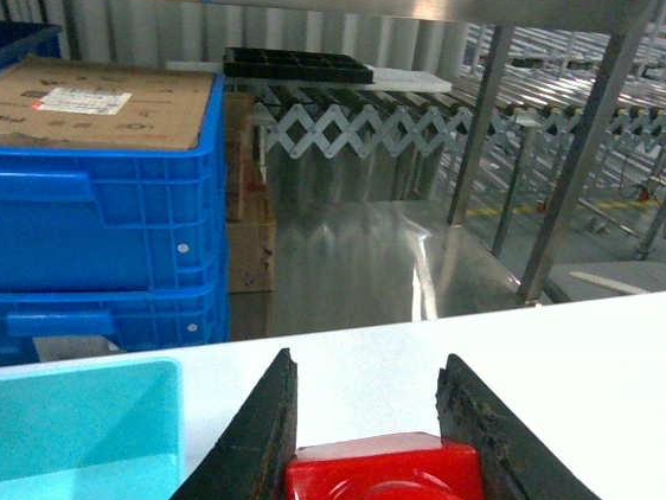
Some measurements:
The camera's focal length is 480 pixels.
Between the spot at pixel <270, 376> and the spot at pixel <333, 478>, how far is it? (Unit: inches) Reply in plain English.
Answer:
Roughly 0.9 inches in a straight line.
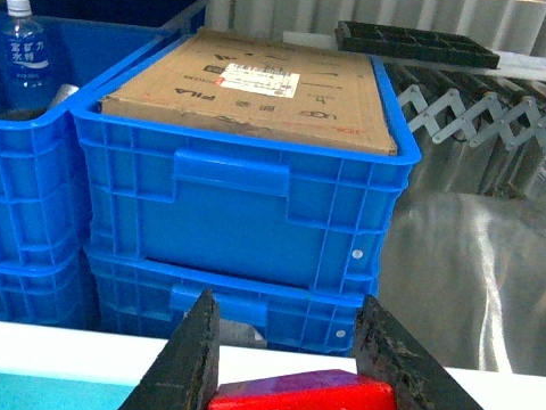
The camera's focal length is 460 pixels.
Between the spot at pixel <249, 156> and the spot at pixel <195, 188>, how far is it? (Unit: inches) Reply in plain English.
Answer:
Roughly 2.5 inches in a straight line.
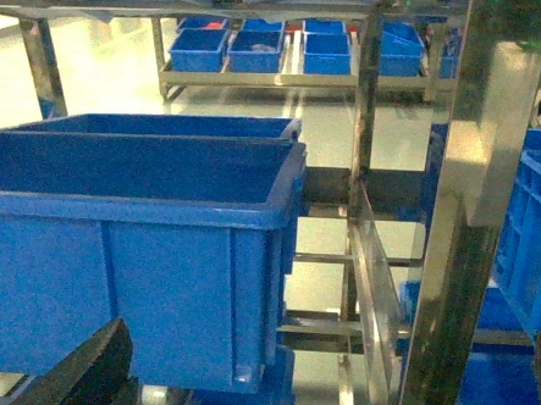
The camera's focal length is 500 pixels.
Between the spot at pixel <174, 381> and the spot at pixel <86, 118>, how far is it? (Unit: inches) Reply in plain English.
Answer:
Roughly 28.8 inches in a straight line.
